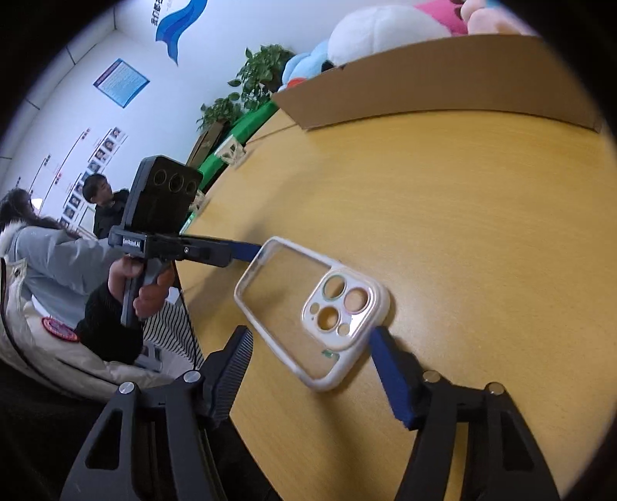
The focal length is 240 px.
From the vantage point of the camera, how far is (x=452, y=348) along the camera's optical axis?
0.10 meters

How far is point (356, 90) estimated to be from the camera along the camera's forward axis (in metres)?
0.21

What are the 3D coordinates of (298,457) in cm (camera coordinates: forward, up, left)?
(11.5, -12.0, 0.8)

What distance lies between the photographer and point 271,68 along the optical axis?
0.96m

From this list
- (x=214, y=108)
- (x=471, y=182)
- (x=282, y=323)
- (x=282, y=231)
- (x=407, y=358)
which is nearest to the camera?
(x=407, y=358)

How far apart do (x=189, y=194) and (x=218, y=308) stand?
0.14m

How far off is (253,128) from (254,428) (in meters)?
1.28

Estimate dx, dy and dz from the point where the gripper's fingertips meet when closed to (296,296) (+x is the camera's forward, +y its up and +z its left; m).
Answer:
(0.060, 0.014, 0.013)

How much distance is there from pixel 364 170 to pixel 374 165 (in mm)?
11

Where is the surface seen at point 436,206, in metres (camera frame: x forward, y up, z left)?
(0.143, 0.042, -0.085)

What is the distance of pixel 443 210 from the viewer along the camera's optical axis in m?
0.14

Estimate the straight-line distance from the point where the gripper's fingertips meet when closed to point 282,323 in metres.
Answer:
0.06

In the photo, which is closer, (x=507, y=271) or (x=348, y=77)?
(x=507, y=271)

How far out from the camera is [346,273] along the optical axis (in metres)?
0.15

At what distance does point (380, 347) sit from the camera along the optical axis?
107mm

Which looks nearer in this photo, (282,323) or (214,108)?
(282,323)

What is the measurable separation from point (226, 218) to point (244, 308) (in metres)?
0.23

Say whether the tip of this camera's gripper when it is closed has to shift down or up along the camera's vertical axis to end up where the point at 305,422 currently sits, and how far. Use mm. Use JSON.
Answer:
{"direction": "down", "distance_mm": 61}

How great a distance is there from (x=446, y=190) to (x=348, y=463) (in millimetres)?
185

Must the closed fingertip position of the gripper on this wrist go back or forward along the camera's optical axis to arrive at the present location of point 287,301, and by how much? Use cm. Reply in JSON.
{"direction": "forward", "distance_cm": 6.4}

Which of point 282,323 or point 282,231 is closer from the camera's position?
point 282,323

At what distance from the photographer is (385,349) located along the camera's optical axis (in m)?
0.10

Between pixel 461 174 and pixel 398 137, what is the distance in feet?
0.31

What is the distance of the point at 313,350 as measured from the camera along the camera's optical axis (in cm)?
15.3

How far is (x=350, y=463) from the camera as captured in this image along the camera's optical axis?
0.10 metres

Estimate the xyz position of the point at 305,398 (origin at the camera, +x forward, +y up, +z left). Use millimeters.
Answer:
(136, -84, 4)

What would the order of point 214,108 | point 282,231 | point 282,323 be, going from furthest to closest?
point 214,108 > point 282,231 > point 282,323
